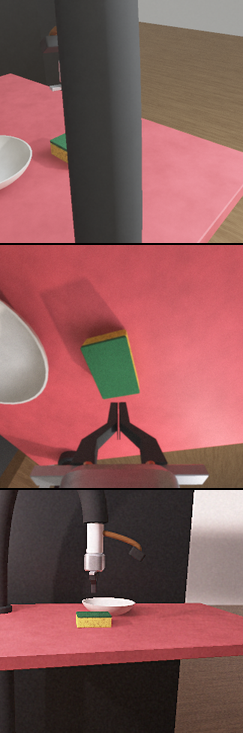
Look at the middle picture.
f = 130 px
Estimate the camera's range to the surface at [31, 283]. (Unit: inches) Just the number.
6.3
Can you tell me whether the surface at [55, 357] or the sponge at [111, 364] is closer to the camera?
sponge at [111, 364]
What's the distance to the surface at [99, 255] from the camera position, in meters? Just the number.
0.145
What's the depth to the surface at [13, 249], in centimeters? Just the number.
14.3
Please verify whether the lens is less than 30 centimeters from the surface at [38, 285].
yes
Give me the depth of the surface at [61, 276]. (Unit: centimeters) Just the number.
15.5
